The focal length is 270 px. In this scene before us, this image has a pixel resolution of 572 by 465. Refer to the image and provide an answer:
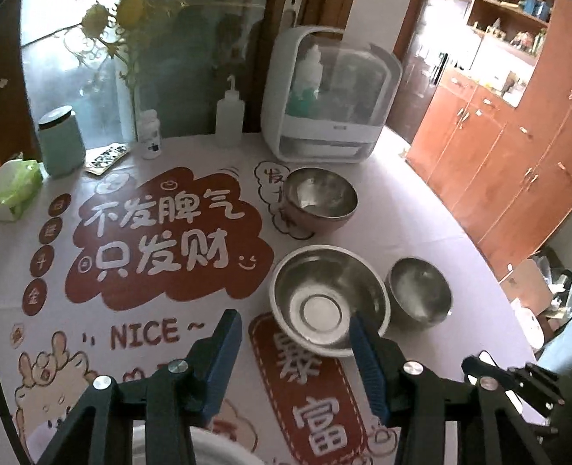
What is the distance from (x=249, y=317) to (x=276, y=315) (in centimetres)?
6.0

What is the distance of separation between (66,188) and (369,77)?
0.670 meters

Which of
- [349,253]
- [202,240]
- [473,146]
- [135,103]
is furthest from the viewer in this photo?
[473,146]

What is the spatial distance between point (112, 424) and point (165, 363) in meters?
0.246

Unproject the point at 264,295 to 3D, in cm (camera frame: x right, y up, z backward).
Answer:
(-2.9, -8.3, -34.6)

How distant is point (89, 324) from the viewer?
261mm

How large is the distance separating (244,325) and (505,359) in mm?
461

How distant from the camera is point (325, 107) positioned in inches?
19.50

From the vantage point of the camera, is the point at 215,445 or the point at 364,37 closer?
the point at 215,445

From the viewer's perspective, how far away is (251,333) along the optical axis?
1.002 feet

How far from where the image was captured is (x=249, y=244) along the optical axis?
40.0cm

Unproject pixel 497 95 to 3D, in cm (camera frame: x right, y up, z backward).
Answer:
(141.6, 96.9, -120.2)

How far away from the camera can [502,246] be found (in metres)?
1.373

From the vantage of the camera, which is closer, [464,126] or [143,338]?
[143,338]

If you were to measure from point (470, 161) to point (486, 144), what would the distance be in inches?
7.85

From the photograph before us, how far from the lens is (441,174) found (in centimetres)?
185.4

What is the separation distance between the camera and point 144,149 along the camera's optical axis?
48.7 cm

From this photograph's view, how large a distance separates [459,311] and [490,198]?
1.589m

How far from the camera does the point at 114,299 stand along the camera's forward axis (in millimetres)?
294

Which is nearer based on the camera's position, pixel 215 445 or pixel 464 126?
pixel 215 445

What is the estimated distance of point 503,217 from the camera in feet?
4.438

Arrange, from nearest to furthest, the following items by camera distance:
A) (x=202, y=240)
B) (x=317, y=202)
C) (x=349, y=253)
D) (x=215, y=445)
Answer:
(x=215, y=445) → (x=349, y=253) → (x=202, y=240) → (x=317, y=202)

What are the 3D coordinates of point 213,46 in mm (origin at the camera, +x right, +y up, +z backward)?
(-165, 421, -477)
